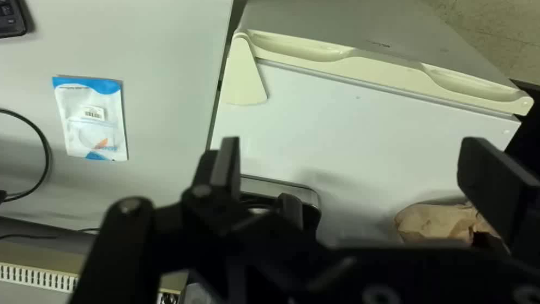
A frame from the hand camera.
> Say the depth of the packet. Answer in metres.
0.756 m.
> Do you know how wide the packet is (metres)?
0.123 m.
